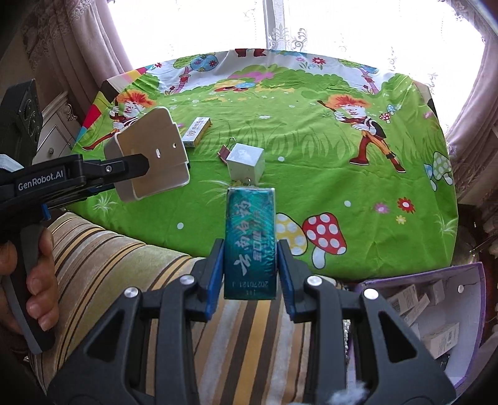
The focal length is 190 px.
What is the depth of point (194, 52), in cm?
58.8
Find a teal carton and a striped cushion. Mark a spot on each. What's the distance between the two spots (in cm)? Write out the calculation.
Teal carton: at (251, 243), depth ≈ 10.5 cm
Striped cushion: at (124, 265), depth ≈ 14.9 cm
Gap across the image ≈ 13.2 cm
Depth gap = 14.9 - 10.5 = 4.4 cm
Total distance = √(gap across the image² + depth gap²) = √(13.2² + 4.4²) = 13.9 cm
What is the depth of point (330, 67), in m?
0.464
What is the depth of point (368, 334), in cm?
4.3
